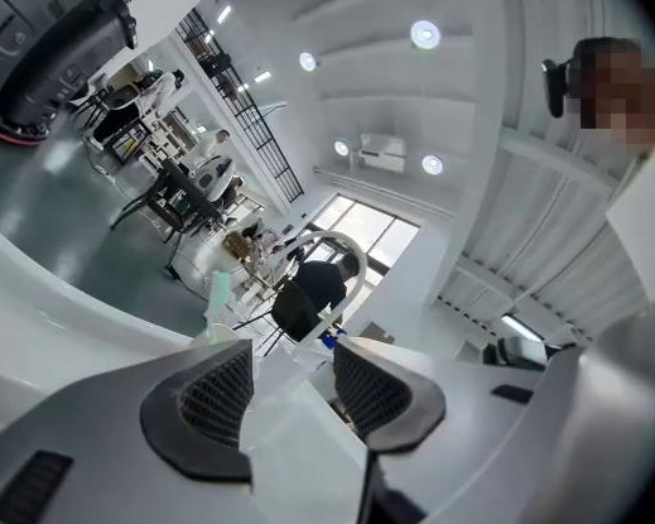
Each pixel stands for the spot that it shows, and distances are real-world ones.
Input: Based on this photo, what's the distance between pixel (293, 192) and pixel (316, 99)?
Output: 3.42 metres
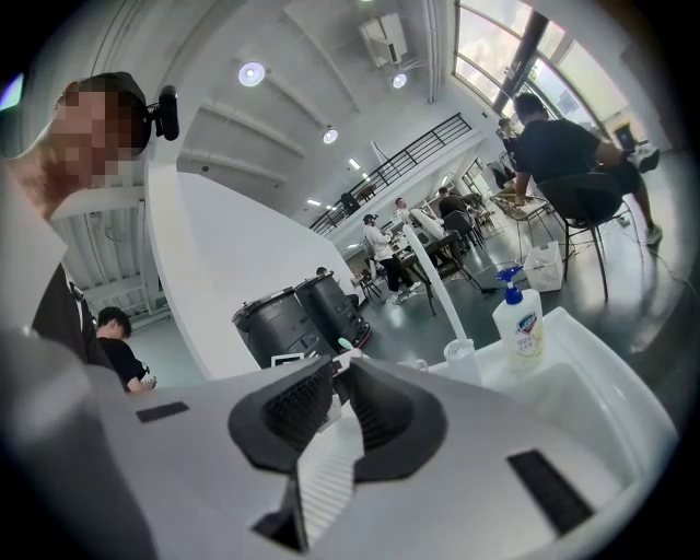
Input: Based on this photo, what's the distance between pixel (234, 304) and pixel (269, 269)?
Output: 0.77 metres
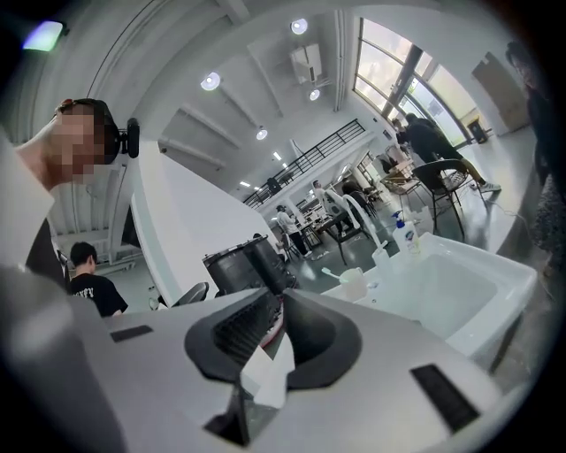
Input: Based on this photo, what's the distance between pixel (293, 110) and pixel (345, 157)?
Output: 3.28 metres
